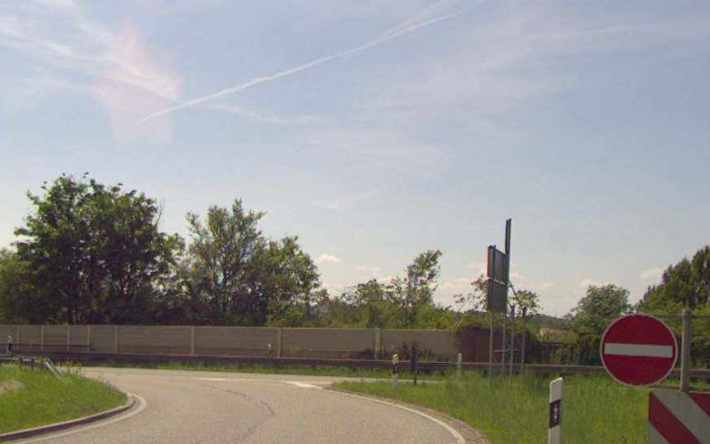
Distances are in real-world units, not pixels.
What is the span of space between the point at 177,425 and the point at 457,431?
4292 mm

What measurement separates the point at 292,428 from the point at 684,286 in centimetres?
5171

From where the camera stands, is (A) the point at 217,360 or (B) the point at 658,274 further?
(B) the point at 658,274

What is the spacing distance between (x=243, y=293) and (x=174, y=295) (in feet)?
14.2

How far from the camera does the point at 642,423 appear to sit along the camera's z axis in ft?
23.0

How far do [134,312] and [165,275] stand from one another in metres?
4.92

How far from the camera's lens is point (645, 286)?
213 feet

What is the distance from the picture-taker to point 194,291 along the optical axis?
4662 cm

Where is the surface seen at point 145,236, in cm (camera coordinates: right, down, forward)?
(-1228, 71, 4596)

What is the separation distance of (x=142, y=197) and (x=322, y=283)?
12.3 metres

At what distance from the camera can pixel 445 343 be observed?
120 ft

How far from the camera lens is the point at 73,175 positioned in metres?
47.4

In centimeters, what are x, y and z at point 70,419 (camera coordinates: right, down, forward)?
(-443, 293, 1179)

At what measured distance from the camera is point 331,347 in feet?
126

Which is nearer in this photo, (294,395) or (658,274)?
(294,395)

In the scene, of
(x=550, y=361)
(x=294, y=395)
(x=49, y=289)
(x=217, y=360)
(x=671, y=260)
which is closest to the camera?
(x=294, y=395)

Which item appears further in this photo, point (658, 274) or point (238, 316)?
point (658, 274)

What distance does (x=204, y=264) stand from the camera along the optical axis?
162ft

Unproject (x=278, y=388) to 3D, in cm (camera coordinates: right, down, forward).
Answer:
(-197, 411, 2033)

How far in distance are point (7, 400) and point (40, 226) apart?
119 ft

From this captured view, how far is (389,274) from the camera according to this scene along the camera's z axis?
1738 inches

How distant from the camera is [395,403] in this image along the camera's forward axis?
1733cm

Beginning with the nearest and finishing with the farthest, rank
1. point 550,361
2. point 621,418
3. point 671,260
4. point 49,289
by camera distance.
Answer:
point 621,418 → point 550,361 → point 49,289 → point 671,260
